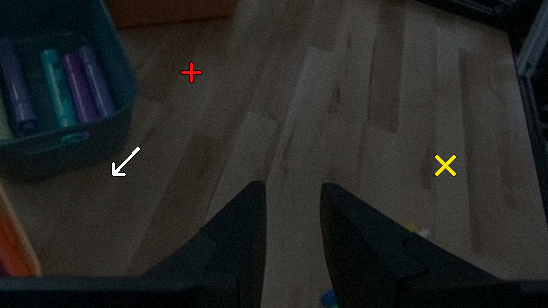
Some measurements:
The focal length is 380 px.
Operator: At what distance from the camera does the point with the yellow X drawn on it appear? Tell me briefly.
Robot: Its depth is about 45.1 centimetres.
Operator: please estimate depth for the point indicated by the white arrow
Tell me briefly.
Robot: Somewhere near 35.2 centimetres.
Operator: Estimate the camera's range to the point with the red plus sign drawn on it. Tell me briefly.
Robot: Estimated at 44.0 centimetres.
